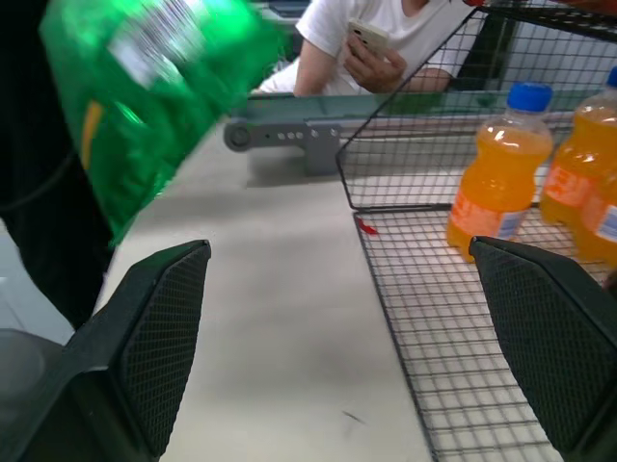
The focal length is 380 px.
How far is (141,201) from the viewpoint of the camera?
6.38 inches

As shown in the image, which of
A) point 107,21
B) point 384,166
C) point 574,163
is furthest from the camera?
point 384,166

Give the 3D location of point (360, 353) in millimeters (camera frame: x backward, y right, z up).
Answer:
(-279, 40, -91)

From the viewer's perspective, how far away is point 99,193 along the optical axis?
0.167 m

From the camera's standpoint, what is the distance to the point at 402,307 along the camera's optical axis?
1.034 feet

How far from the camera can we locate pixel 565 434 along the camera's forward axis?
67 millimetres

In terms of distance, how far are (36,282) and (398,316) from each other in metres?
0.797

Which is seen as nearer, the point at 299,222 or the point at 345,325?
the point at 345,325

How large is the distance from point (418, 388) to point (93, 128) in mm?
244

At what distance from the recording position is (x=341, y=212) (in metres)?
0.427

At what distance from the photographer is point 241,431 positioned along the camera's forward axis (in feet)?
0.760

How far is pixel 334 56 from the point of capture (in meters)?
0.912

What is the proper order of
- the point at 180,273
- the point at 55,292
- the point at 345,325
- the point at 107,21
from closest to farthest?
the point at 180,273
the point at 107,21
the point at 345,325
the point at 55,292

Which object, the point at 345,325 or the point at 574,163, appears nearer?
the point at 345,325

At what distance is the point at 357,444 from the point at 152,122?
8.26 inches

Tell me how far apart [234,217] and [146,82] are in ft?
0.917

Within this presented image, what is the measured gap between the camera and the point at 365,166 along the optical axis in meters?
0.507

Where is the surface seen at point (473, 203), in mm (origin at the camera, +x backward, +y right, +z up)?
(-329, 146, 23)

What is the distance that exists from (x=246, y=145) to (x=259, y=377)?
0.275 metres

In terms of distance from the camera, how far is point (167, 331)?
0.072m

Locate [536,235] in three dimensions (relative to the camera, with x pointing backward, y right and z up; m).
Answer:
(-0.399, 0.244, -0.006)

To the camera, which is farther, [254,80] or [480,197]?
[480,197]

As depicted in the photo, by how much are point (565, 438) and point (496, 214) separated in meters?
0.286
